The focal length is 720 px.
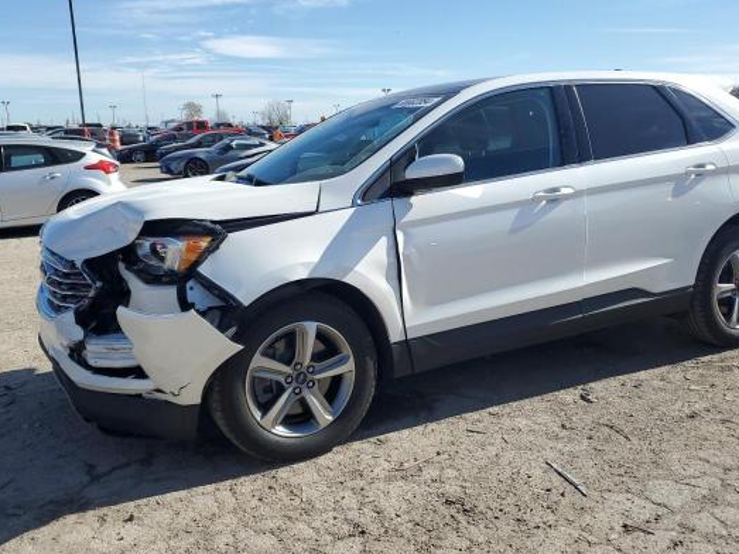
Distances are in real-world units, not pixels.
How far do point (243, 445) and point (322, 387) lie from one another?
0.47m

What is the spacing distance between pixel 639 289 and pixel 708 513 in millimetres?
1678

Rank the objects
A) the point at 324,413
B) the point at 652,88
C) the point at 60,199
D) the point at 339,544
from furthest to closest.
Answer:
1. the point at 60,199
2. the point at 652,88
3. the point at 324,413
4. the point at 339,544

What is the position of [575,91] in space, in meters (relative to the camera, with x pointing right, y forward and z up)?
(1.22, 4.22, 1.10)

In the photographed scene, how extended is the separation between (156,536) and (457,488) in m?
1.28

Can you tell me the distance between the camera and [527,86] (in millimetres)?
4127

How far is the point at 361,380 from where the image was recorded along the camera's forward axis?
3525mm

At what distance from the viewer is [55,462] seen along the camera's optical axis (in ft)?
11.8

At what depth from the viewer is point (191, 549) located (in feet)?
9.33

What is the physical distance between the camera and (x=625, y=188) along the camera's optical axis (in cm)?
415

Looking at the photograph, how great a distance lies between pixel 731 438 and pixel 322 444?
6.70 ft

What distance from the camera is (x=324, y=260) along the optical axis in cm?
333

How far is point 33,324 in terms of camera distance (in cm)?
598

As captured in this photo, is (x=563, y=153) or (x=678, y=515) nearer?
(x=678, y=515)

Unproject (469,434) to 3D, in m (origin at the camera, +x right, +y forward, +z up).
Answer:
(0.52, 3.70, -0.82)

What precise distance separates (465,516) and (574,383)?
1.65 metres

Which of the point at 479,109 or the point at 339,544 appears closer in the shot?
the point at 339,544

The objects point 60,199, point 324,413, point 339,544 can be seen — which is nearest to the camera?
point 339,544

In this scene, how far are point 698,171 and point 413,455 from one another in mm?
2531

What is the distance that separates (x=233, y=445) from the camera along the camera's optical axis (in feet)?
12.1

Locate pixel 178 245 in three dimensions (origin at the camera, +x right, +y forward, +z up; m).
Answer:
(-0.83, 3.16, 0.14)

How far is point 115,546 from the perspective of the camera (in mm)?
2886

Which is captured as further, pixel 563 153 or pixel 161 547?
pixel 563 153
